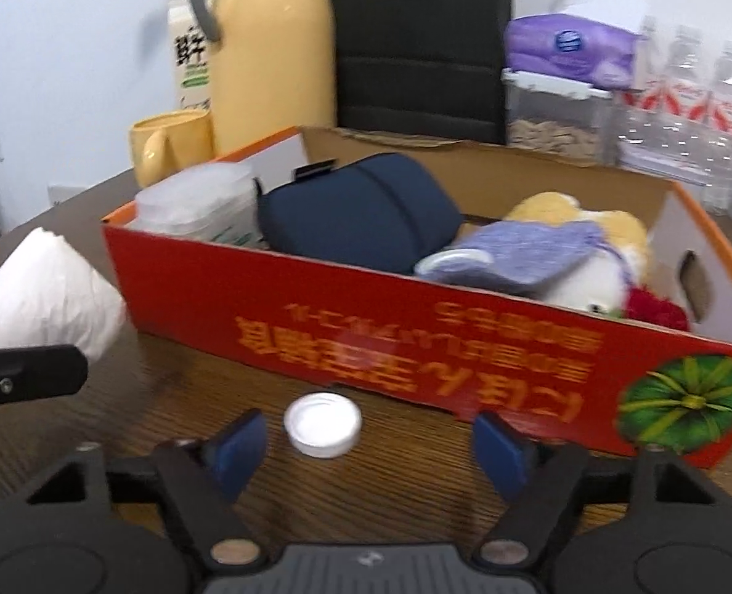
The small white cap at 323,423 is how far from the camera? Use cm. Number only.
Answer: 18.5
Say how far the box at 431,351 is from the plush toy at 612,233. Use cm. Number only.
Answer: 14.4
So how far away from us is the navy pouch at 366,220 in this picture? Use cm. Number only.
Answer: 22.5
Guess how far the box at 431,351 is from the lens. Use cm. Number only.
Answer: 17.6
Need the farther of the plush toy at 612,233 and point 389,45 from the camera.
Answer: point 389,45
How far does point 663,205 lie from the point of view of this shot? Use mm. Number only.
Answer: 307
